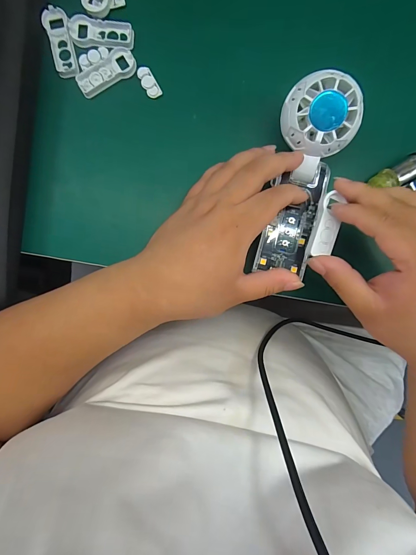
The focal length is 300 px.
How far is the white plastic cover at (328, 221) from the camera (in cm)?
24.5
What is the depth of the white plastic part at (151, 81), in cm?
28.1
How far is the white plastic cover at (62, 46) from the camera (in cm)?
27.2
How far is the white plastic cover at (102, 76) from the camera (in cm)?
27.7
